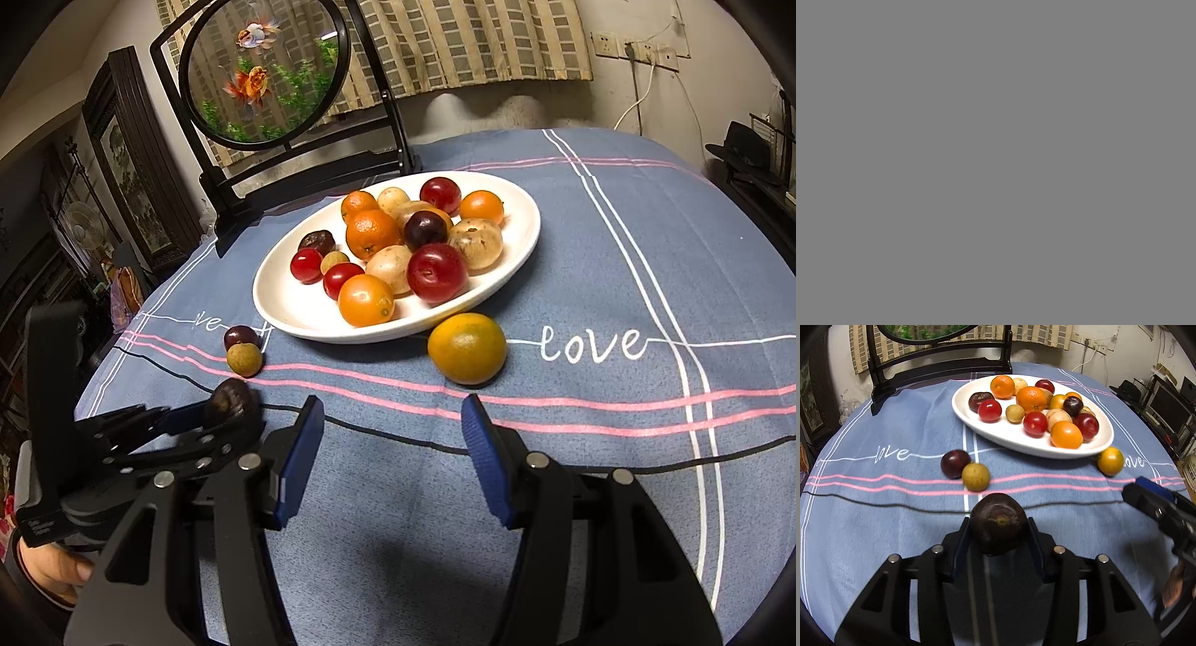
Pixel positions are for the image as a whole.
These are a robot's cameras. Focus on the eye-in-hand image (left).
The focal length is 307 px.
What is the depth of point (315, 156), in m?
1.05
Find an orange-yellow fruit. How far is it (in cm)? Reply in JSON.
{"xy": [466, 348], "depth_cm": 14.8}
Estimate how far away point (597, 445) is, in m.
0.11
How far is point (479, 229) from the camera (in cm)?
20.5
